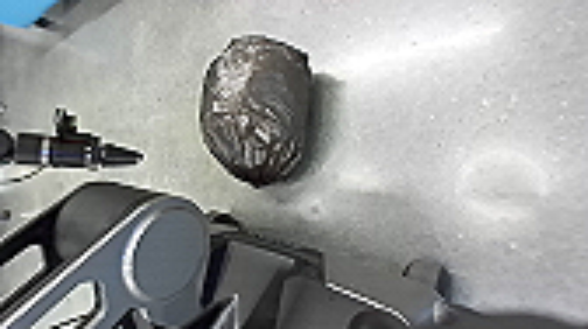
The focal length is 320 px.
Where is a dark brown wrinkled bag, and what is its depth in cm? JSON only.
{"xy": [257, 82], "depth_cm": 70.6}
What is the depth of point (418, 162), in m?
0.69
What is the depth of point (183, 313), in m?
0.38
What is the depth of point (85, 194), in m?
0.39
